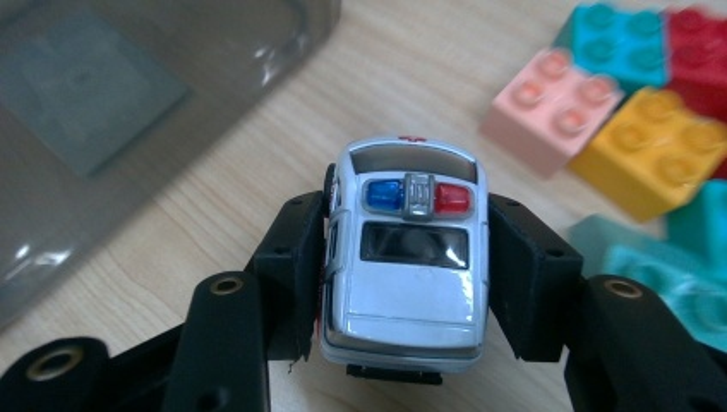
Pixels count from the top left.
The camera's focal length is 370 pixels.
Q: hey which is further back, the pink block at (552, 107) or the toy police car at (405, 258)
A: the pink block
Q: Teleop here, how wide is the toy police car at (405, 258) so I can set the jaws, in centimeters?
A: 3.5 cm
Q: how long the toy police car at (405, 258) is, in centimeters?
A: 5.3 cm
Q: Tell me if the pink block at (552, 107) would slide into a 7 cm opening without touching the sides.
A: yes
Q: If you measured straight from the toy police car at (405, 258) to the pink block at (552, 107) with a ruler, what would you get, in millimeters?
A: 83 mm
